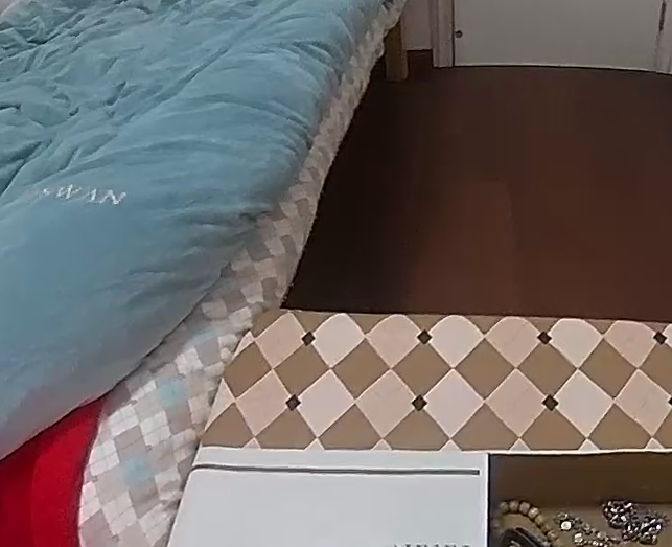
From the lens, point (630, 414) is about 0.522 meters away.
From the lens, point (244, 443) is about 0.575 meters away.
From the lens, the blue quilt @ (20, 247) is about 0.572 meters away.
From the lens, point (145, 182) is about 0.654 meters away.
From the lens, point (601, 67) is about 2.266 meters away.
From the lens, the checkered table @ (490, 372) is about 0.590 meters away.
